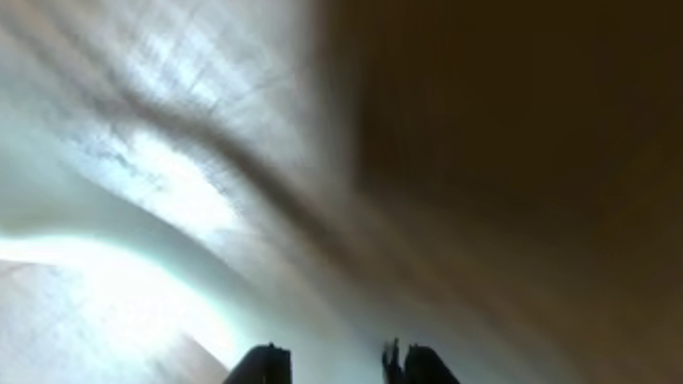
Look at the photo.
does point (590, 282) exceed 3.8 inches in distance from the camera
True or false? true
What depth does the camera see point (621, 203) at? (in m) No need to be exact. I'd say 0.14 metres.
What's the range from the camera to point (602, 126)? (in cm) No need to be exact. Depth: 13 centimetres.
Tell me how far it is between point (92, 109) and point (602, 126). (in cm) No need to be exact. 10 centimetres
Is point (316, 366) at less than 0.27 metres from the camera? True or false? true
